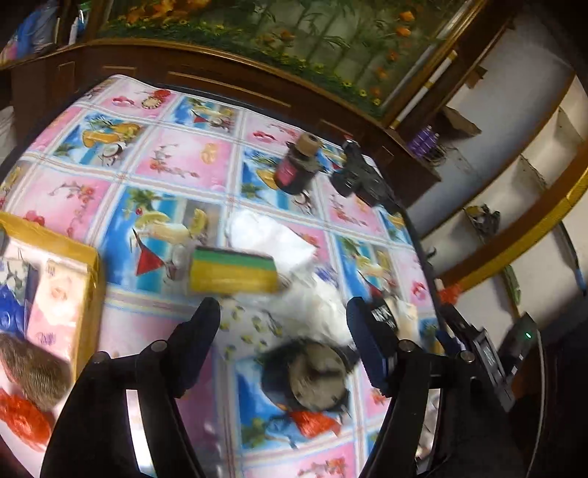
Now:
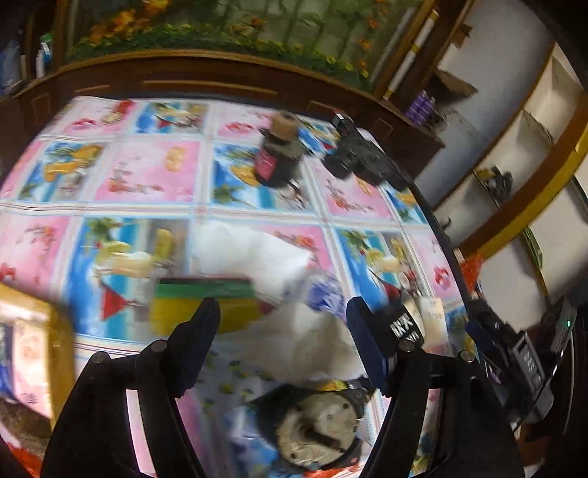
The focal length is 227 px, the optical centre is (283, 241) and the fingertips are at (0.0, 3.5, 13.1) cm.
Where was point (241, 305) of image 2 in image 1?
[266, 275]
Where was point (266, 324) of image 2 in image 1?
[280, 294]
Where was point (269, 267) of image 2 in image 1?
[284, 252]
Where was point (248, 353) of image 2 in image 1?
[267, 313]
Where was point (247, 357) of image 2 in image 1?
[266, 316]
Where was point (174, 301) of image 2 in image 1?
[212, 265]
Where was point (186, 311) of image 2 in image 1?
[221, 274]
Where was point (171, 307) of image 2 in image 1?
[209, 270]
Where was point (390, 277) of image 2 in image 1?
[374, 280]
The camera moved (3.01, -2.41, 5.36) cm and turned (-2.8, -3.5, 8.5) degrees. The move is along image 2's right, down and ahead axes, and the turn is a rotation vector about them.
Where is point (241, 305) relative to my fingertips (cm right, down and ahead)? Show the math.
Same point in image 1: (266, 275)
Lens distortion: small
With the camera's turn undone = (266, 275) rotated by (2.8, 3.5, -8.5) degrees = (284, 265)
Parallax in x = 284 - 241 = 43 px
Pixels from centre = 284 - 283 = 1 px
Depth = (focal length * move right - pixels from centre * move ahead) / parallax = (227 * 3.01 - 1 * 5.36) / 43 = (683.27 - 5.36) / 43 = 677.91 / 43 = 15.8 cm
Right of the camera ≈ -3.0 cm
Down from the camera ≈ 4.7 cm
Offset = (right, down, depth) - fingertips = (-3.0, 4.7, 15.8) - (0.0, 3.5, 13.1) = (-3.0, 1.2, 2.7) cm
If I closed now, would that point be between the fingertips? no
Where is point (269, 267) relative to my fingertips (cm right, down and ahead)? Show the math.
Same point in image 1: (284, 252)
Lens distortion: small
With the camera's turn undone = (284, 252) rotated by (2.8, 3.5, -8.5) degrees = (299, 240)
Parallax in x = 299 - 269 = 30 px
Pixels from centre = 299 - 283 = 16 px
Depth = (focal length * move right - pixels from centre * move ahead) / parallax = (227 * 3.01 - 16 * 5.36) / 30 = (683.27 - 85.76) / 30 = 597.51 / 30 = 19.9 cm
Right of the camera = (x - centre x) * depth / focal length = (269 - 283) * 19.9 / 227 = -1.2 cm
Down from the camera = (y - centre y) * depth / focal length = (267 - 241) * 19.9 / 227 = 2.3 cm
Offset = (right, down, depth) - fingertips = (-1.2, 2.3, 19.9) - (0.0, 3.5, 13.1) = (-1.2, -1.2, 6.8) cm
If I closed now, would that point be between the fingertips? no
